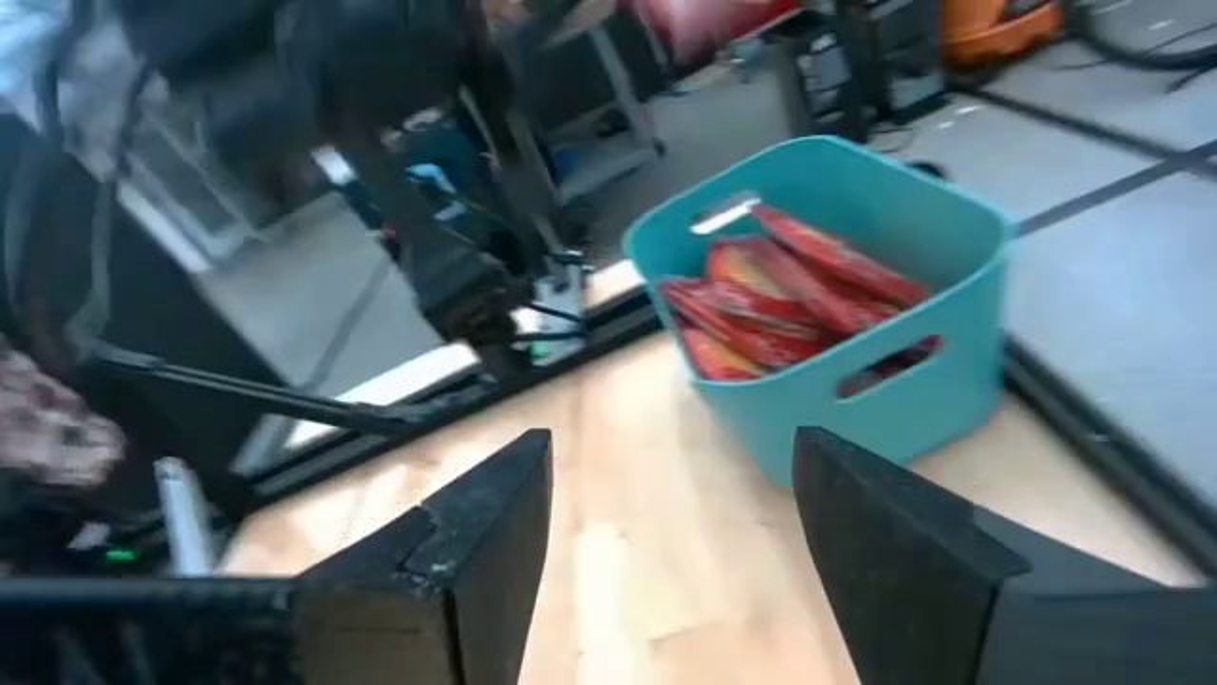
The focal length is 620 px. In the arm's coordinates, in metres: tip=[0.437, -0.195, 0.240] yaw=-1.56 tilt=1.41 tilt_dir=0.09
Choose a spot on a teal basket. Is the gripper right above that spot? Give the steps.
Teal basket: at (919, 225)
Where the gripper would land: below the image
Offset right in the image ≈ 0.138 m
Offset up in the image ≈ 0.294 m
Image right, in the arm's axes = (cos(yaw), sin(yaw)) = (cos(-1.56), sin(-1.56)) = (0.011, -1.000)
Image up, in the arm's axes = (-sin(yaw), cos(yaw)) = (1.000, 0.011)
Move = offset right × image right + offset up × image up = 0.138 × (0.011, -1.000) + 0.294 × (1.000, 0.011) = (0.296, -0.135) m
Goal = tip + move = (0.437, -0.195) + (0.296, -0.135) = (0.733, -0.330) m
Length of the move = √(0.296² + (-0.135)²) = 0.325 m
Lined up (within 0.02 m)? 0.325 ≥ 0.02, so no
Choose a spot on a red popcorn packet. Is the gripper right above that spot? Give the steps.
Red popcorn packet: at (822, 250)
Where the gripper would land: below the image
Offset right in the image ≈ 0.074 m
Offset up in the image ≈ 0.273 m
Image right, in the arm's axes = (cos(yaw), sin(yaw)) = (cos(-1.56), sin(-1.56)) = (0.011, -1.000)
Image up, in the arm's axes = (-sin(yaw), cos(yaw)) = (1.000, 0.011)
Move = offset right × image right + offset up × image up = 0.074 × (0.011, -1.000) + 0.273 × (1.000, 0.011) = (0.274, -0.071) m
Goal = tip + move = (0.437, -0.195) + (0.274, -0.071) = (0.711, -0.266) m
Length of the move = √(0.274² + (-0.071)²) = 0.283 m
Lined up (within 0.02 m)? 0.283 ≥ 0.02, so no
